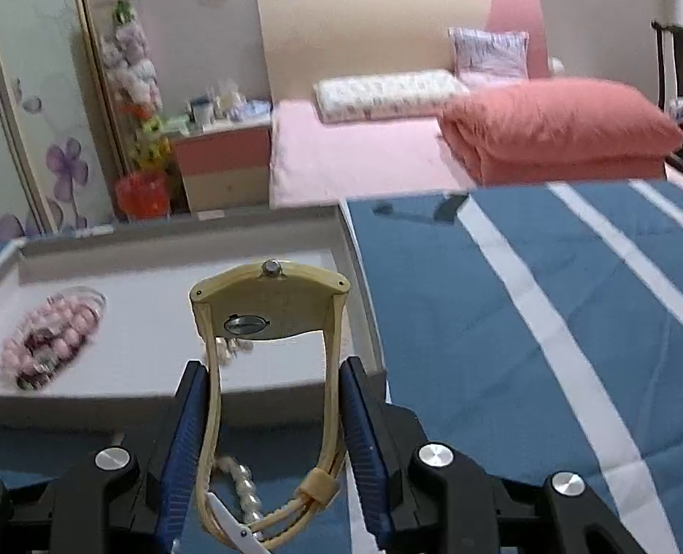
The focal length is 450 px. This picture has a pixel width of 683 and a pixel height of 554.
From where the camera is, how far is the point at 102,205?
1968 millimetres

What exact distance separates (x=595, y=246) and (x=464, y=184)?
35.19 inches

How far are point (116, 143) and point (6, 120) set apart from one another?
925 millimetres

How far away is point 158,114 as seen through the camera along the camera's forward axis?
197.7cm

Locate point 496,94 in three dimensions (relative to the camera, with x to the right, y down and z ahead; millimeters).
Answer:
(478, -532, 1214)

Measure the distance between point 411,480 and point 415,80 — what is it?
208.0 cm

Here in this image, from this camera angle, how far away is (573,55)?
6.932ft

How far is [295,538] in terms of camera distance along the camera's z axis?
178 mm

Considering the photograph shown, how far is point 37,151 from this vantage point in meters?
1.388

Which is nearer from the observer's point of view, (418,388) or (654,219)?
(418,388)

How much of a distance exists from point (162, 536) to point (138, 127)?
7.381ft

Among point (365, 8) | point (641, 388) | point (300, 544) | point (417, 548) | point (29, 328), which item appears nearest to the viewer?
point (417, 548)

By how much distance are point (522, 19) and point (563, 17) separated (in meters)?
0.349

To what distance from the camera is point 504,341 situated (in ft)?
0.908

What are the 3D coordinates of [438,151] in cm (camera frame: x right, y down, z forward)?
(33.0, -41.3, 144.5)

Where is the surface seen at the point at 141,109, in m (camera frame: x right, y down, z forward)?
(-0.935, -0.801, 1.888)

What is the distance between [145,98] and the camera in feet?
6.093

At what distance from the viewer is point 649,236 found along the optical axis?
0.371 m

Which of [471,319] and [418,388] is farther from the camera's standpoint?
[471,319]

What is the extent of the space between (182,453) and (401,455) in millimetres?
42

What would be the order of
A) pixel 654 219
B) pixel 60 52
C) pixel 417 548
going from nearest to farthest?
pixel 417 548 → pixel 654 219 → pixel 60 52

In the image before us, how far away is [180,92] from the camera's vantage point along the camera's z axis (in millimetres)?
2049

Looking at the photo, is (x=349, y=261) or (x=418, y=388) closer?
(x=418, y=388)
